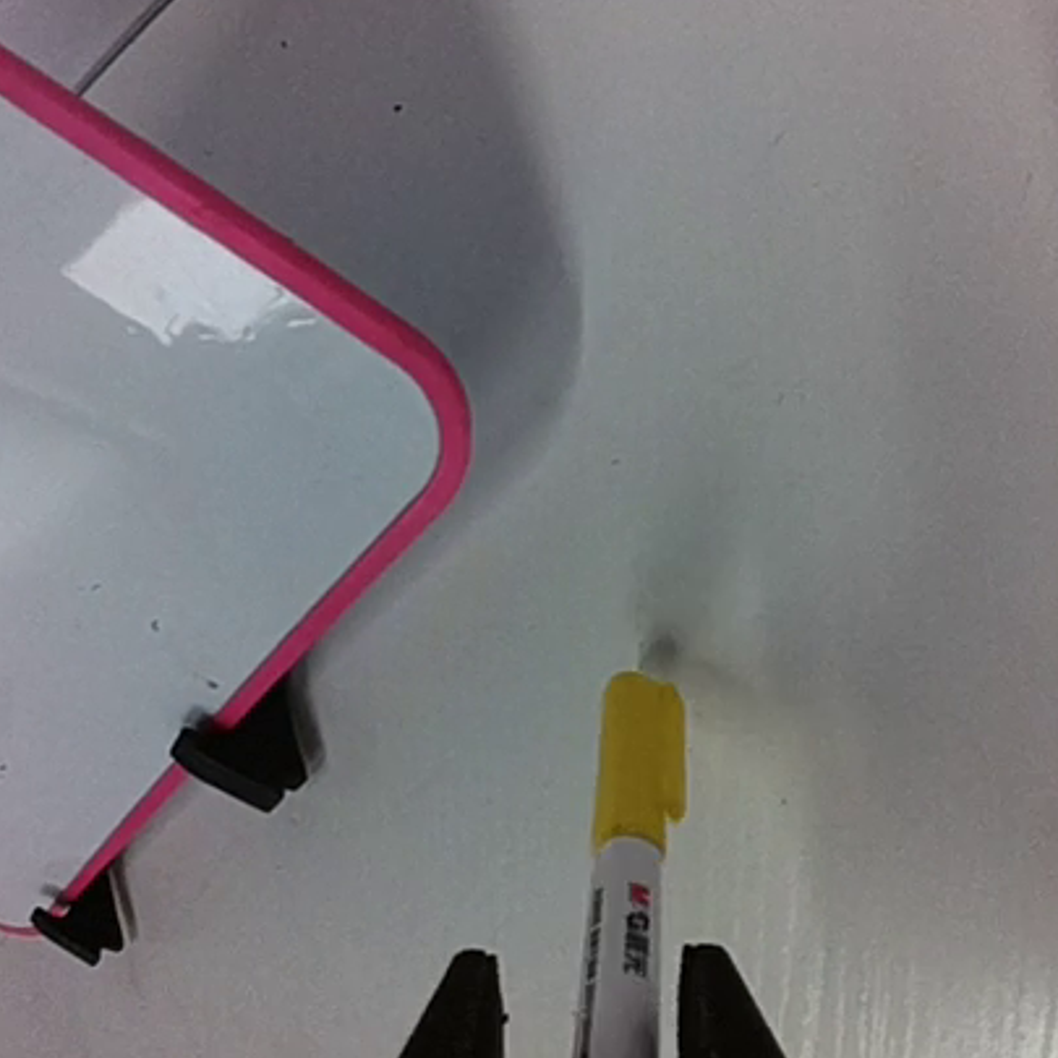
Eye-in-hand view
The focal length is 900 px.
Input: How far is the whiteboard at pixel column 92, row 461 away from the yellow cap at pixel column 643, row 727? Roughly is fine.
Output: 11 centimetres.
